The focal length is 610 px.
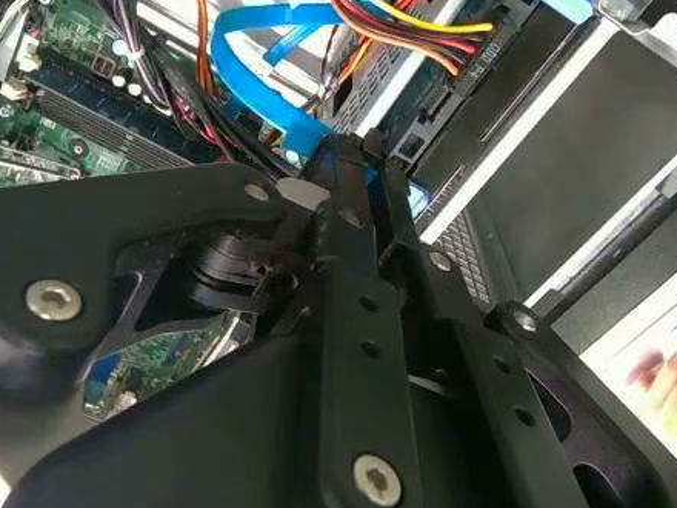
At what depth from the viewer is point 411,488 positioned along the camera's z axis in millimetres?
66

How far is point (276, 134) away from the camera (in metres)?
0.29

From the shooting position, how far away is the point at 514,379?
0.305 ft

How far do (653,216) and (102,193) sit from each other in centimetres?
16.4

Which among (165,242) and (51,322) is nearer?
(51,322)

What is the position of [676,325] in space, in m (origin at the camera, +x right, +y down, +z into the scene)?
(0.238, 0.050, 0.441)

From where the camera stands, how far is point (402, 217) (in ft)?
0.45

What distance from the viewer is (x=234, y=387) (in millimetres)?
77

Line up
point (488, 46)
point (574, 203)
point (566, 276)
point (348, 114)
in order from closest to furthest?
point (488, 46) → point (566, 276) → point (348, 114) → point (574, 203)

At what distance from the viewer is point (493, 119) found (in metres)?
0.19

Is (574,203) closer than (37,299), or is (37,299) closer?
(37,299)

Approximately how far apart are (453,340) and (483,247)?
0.657 ft

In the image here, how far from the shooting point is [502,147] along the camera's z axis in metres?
0.19

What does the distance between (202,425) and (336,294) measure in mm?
29

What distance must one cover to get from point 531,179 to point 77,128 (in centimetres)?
23.8

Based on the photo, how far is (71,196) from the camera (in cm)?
8.4

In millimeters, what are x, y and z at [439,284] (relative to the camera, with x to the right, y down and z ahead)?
(19, 6, 119)
